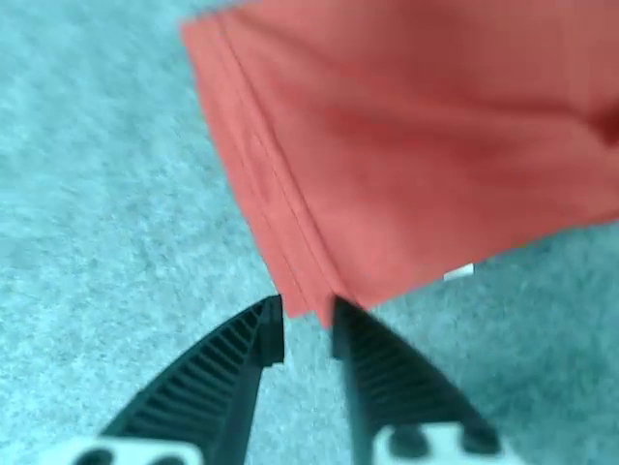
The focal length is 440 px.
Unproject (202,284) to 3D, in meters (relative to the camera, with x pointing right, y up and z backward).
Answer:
(-0.053, -0.026, -0.219)

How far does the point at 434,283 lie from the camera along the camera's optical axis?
8.20 inches

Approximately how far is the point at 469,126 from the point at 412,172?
0.032 m

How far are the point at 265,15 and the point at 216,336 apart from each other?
15.2 cm

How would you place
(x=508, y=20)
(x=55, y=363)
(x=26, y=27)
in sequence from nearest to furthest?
1. (x=508, y=20)
2. (x=26, y=27)
3. (x=55, y=363)

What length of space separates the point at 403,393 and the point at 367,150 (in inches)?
5.23

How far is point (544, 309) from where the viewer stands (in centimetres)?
20.5

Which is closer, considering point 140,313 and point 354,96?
point 354,96

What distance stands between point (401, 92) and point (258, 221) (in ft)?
0.291

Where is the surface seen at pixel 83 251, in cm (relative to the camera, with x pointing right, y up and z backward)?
(-11.4, -0.9, -22.3)

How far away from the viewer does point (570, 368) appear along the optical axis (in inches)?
8.21

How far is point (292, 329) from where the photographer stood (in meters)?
0.218

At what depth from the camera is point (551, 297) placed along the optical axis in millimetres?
204

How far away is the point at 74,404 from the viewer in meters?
0.238

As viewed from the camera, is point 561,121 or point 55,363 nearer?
point 561,121

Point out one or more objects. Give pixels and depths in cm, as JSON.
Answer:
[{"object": "red cloth shirt", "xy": [406, 144], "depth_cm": 19.9}]

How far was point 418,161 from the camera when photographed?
7.86 inches

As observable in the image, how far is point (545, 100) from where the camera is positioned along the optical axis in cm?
19.1
